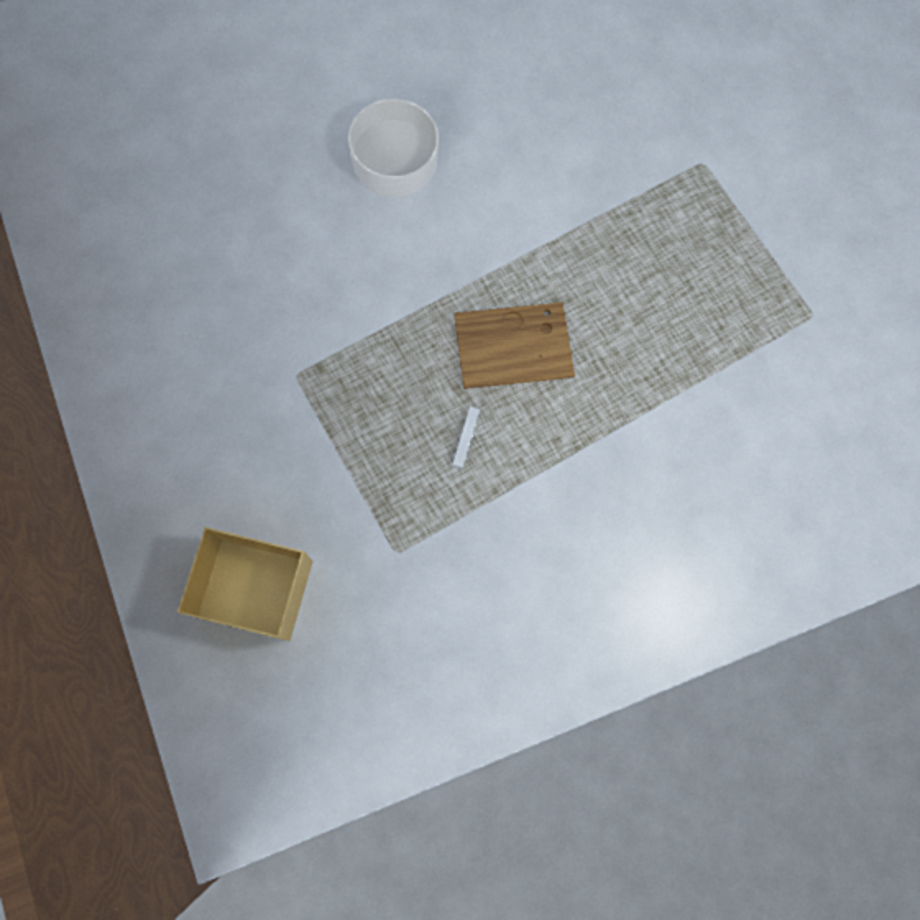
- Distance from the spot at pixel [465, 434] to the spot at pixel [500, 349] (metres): 0.121
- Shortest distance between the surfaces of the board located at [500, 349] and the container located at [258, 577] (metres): 0.279
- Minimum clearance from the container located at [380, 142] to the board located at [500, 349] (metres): 0.180
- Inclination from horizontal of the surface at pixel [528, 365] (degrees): 0
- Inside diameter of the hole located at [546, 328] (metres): 0.016
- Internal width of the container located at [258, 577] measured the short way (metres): 0.091
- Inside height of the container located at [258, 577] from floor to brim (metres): 0.077
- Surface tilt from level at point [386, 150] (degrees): 0
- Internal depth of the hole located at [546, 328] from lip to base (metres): 0.008
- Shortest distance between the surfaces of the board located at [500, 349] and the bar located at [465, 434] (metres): 0.028
